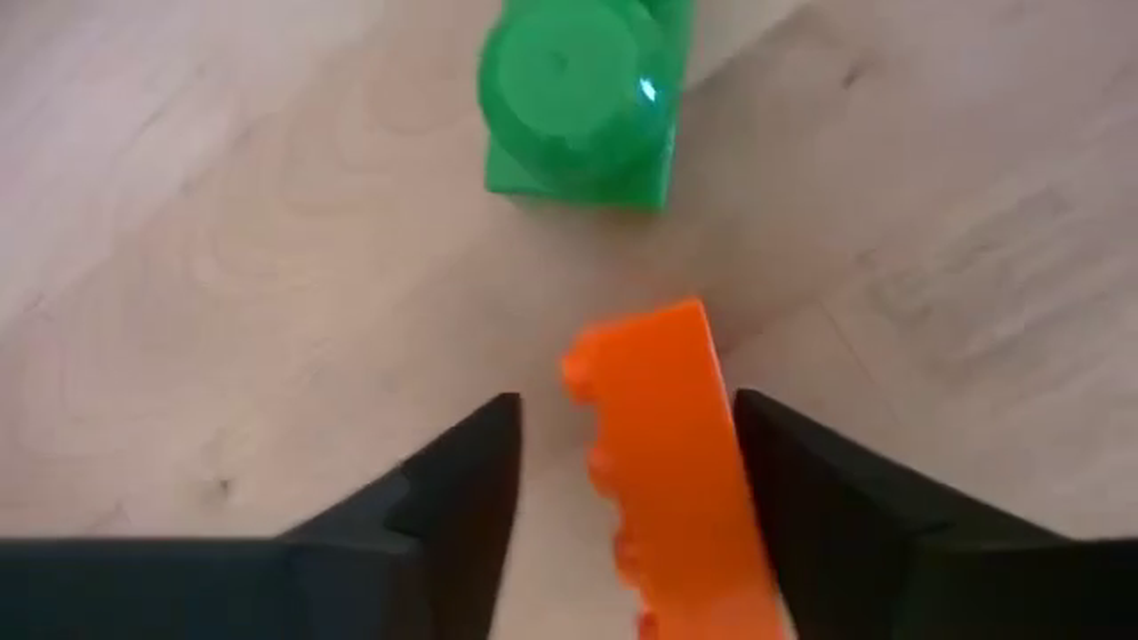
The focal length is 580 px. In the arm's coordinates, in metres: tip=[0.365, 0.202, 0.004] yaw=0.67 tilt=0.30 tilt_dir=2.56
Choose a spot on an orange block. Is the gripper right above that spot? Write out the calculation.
Orange block: pixel (667, 468)
Where the gripper would land: (626, 425)
Gap right in the image ~ 0.007 m
Gap up in the image ~ -0.001 m
Image right, in the arm's axes = (cos(yaw), sin(yaw)) = (cos(0.67), sin(0.67)) = (0.784, 0.621)
Image up, in the arm's axes = (-sin(yaw), cos(yaw)) = (-0.621, 0.784)
Move = gap right * image right + gap up * image up = 0.007 * (0.784, 0.621) + (-0.001) * (-0.621, 0.784) = (0.006, 0.004) m
Goal = tip + move = (0.365, 0.202) + (0.006, 0.004) = (0.371, 0.206) m
Length of the move = sqrt(0.006**2 + 0.004**2) = 0.007 m
Lined up (within 0.02 m)? 0.007 < 0.02, so yes
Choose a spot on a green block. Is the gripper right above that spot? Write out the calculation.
Green block: pixel (580, 96)
Where the gripper would land: (626, 425)
Gap right in the image ~ -0.006 m
Gap up in the image ~ 0.052 m
Image right, in the arm's axes = (cos(yaw), sin(yaw)) = (cos(0.67), sin(0.67)) = (0.784, 0.621)
Image up, in the arm's axes = (-sin(yaw), cos(yaw)) = (-0.621, 0.784)
Move = gap right * image right + gap up * image up = -0.006 * (0.784, 0.621) + 0.052 * (-0.621, 0.784) = (-0.037, 0.037) m
Goal = tip + move = (0.365, 0.202) + (-0.037, 0.037) = (0.328, 0.239) m
Length of the move = sqrt((-0.037)**2 + 0.037**2) = 0.052 m
Lined up (within 0.02 m)? 0.052 >= 0.02, so no
